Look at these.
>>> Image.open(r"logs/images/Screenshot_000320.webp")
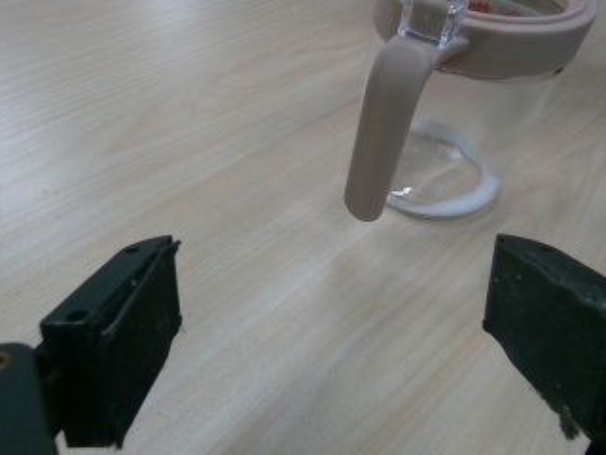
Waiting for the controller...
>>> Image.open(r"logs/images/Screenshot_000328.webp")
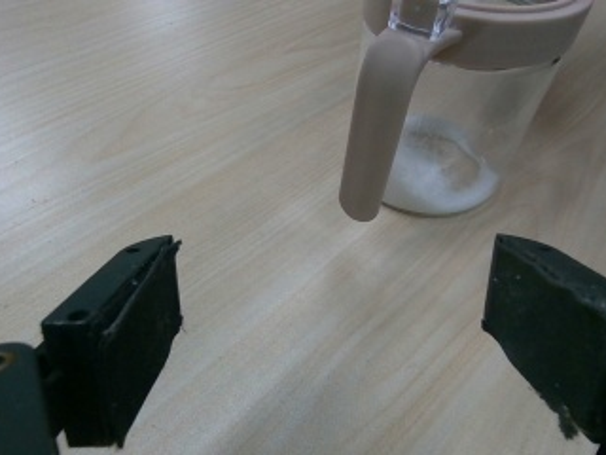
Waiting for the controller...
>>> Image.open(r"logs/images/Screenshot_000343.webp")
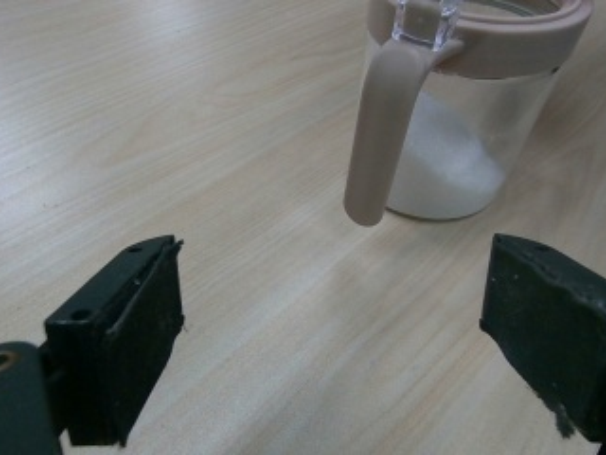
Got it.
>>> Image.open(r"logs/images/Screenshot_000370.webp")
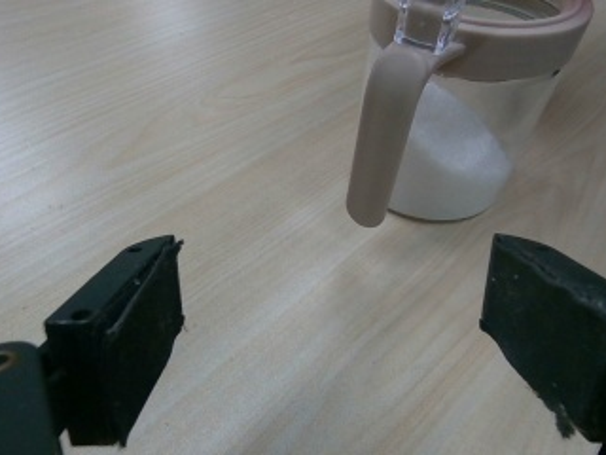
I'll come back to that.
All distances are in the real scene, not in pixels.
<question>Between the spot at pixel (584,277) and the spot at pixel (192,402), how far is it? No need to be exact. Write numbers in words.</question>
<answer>Twelve centimetres.</answer>
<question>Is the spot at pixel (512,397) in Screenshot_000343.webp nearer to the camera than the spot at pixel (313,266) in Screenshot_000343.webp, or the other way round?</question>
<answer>The spot at pixel (512,397) in Screenshot_000343.webp.</answer>
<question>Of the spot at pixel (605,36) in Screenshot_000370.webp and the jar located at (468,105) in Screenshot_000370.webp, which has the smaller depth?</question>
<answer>The jar located at (468,105) in Screenshot_000370.webp.</answer>
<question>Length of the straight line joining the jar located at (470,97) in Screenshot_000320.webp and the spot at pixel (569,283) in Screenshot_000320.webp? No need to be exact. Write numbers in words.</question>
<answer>Eleven centimetres.</answer>
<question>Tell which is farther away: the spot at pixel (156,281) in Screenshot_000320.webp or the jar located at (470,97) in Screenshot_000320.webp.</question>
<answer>The jar located at (470,97) in Screenshot_000320.webp.</answer>
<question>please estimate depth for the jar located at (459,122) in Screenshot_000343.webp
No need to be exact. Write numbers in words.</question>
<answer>Sixteen centimetres.</answer>
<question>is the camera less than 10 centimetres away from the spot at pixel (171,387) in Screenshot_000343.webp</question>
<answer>No.</answer>
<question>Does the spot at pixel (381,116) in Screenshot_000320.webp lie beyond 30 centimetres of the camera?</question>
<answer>No.</answer>
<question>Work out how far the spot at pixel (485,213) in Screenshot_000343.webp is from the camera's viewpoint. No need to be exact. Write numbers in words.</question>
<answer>Twenty-one centimetres.</answer>
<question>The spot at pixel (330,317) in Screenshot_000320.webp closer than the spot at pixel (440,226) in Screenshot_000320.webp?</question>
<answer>Yes.</answer>
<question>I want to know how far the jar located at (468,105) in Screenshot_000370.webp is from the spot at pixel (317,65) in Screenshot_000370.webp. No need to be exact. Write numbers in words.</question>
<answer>Eighteen centimetres.</answer>
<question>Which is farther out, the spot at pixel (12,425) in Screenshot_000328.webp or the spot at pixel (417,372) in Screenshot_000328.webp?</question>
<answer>The spot at pixel (417,372) in Screenshot_000328.webp.</answer>
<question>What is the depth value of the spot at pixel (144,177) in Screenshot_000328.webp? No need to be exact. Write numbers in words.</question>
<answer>Twenty-one centimetres.</answer>
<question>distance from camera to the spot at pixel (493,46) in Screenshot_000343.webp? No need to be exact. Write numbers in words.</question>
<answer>Thirteen centimetres.</answer>
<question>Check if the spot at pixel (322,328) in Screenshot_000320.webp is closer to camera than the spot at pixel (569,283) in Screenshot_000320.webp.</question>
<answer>No.</answer>
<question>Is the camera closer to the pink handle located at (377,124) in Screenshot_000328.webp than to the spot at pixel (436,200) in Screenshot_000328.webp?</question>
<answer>Yes.</answer>
